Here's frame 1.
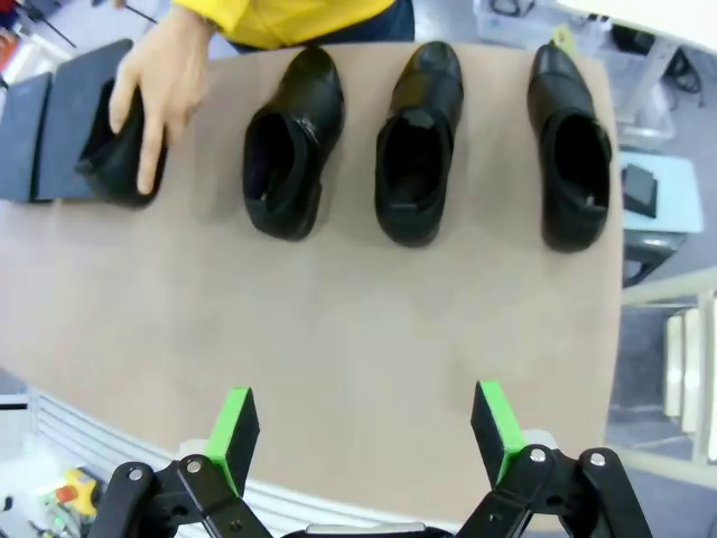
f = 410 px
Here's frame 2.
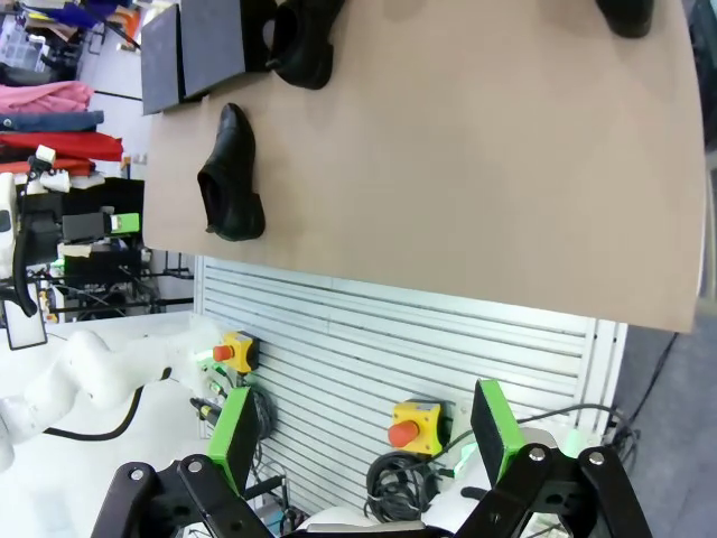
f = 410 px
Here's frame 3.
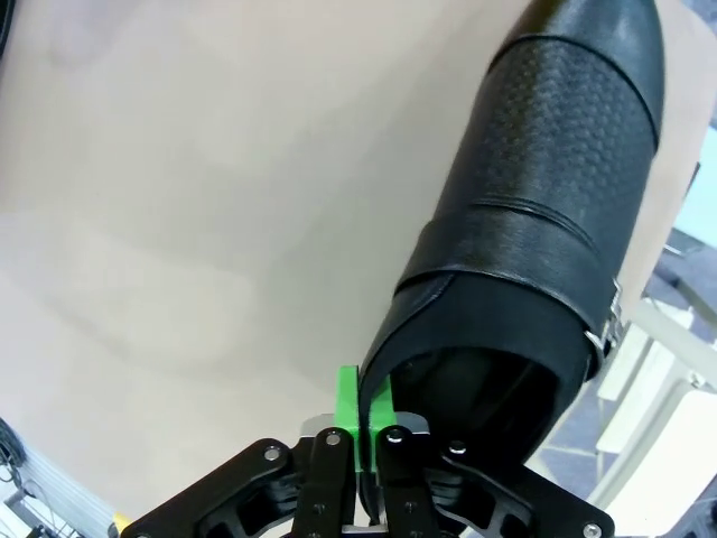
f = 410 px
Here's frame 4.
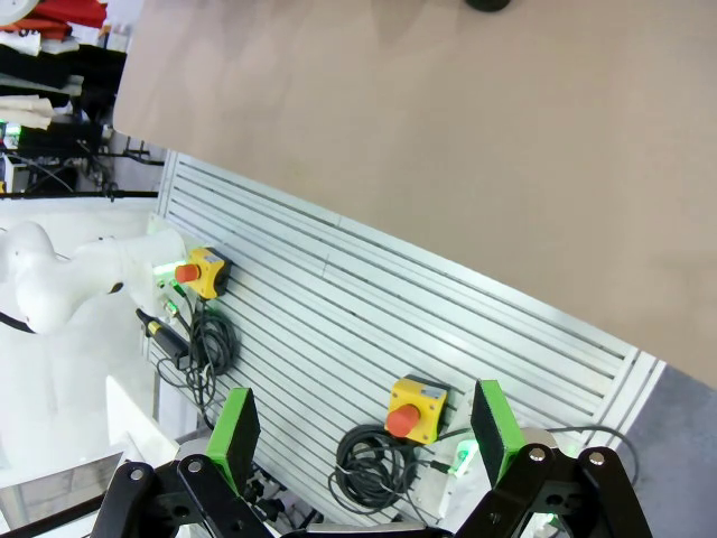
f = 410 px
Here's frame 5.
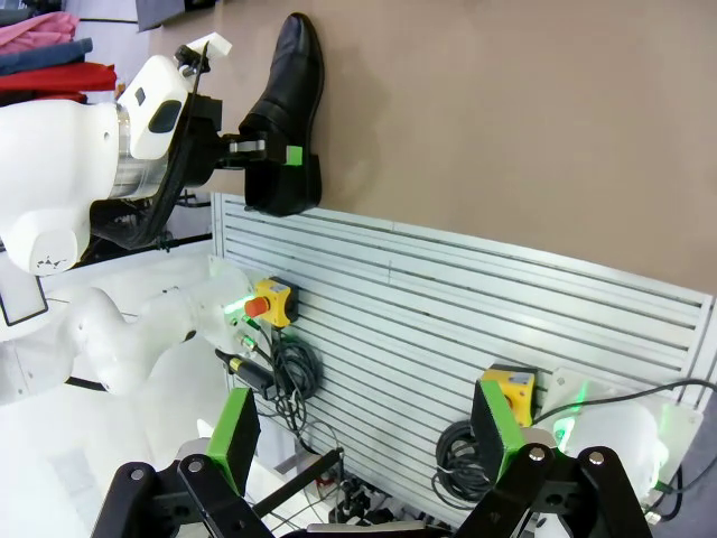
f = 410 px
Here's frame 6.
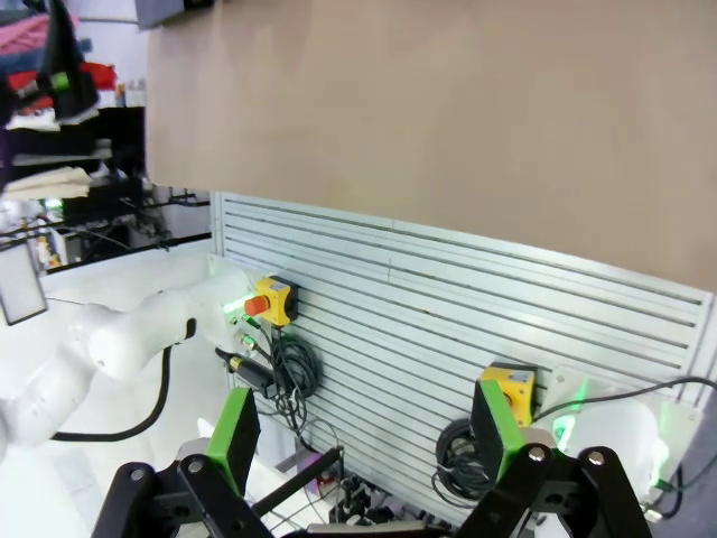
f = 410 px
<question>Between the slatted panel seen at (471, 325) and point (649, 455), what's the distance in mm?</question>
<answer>Around 339 mm</answer>
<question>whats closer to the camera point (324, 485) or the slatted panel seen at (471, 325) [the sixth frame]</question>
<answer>The slatted panel seen at (471, 325)</answer>
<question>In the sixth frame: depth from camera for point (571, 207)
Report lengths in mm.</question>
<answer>Around 345 mm</answer>
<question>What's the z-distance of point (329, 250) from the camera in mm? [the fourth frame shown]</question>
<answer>Around 664 mm</answer>
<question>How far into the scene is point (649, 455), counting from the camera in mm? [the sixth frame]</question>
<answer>Around 415 mm</answer>
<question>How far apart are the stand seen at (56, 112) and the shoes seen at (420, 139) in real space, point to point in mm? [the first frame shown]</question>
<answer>Around 611 mm</answer>
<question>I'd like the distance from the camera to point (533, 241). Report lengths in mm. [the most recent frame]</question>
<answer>Around 377 mm</answer>
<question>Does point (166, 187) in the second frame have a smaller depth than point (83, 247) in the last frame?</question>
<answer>Yes</answer>
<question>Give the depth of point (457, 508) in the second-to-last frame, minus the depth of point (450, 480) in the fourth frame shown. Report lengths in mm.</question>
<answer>102 mm</answer>
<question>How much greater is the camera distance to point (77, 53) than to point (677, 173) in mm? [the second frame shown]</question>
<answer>Around 3960 mm</answer>
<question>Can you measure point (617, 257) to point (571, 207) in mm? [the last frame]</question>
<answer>Around 65 mm</answer>
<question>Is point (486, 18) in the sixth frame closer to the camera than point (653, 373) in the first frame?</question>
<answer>Yes</answer>
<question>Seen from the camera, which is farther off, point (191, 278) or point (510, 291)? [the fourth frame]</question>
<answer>Point (191, 278)</answer>
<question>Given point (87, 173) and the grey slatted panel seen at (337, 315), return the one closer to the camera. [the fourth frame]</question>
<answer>The grey slatted panel seen at (337, 315)</answer>
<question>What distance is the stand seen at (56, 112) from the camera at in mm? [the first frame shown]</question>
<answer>Around 520 mm</answer>
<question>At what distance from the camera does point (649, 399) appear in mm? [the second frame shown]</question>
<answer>Around 1045 mm</answer>
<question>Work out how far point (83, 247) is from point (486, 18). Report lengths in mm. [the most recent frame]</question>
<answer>Around 3454 mm</answer>
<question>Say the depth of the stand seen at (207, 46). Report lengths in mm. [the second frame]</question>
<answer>Around 667 mm</answer>
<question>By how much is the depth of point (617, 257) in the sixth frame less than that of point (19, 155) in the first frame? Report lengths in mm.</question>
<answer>227 mm</answer>
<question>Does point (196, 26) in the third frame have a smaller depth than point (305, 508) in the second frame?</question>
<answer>Yes</answer>
